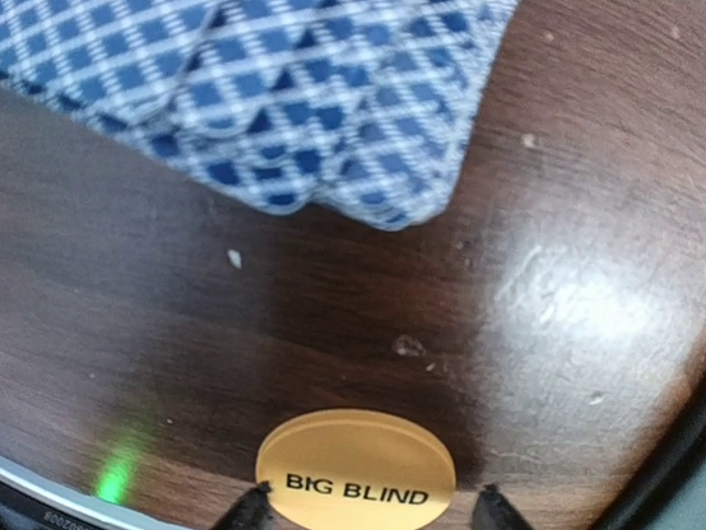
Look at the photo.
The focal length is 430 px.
A string stretched from point x=442, y=421 to point x=585, y=334 would measure 3.5 cm.
Relative to the camera, point x=585, y=334 sits at a depth of 7.4 cm.
Along the optical axis, point x=156, y=472 is offset behind point x=338, y=227 by 3.3 cm.
The camera depth at point x=442, y=421 is 8.5 cm.
Point x=303, y=362 sits 8.1 cm from the camera.
